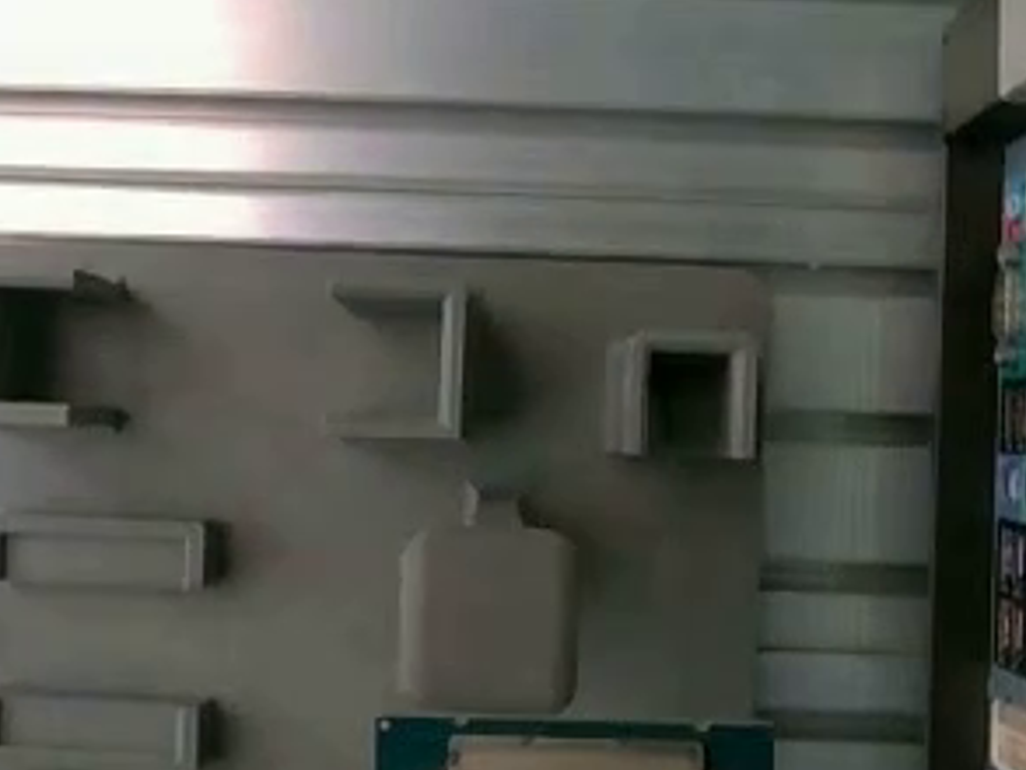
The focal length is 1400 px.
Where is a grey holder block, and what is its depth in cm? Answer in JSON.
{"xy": [684, 383], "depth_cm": 34.9}
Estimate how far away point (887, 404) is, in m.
0.371
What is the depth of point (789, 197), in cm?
37.2
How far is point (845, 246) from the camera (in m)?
0.372
